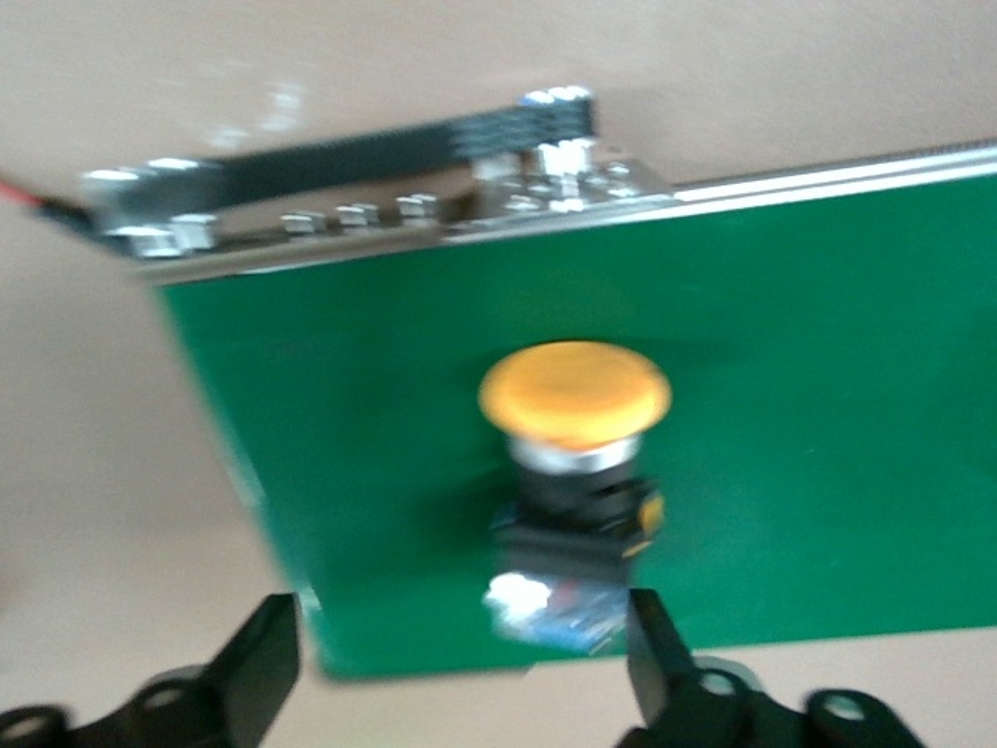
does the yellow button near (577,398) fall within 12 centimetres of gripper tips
yes

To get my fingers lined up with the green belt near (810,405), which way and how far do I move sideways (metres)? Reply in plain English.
The off-center distance of the green belt near (810,405) from the gripper centerline is 0.093 metres to the right.

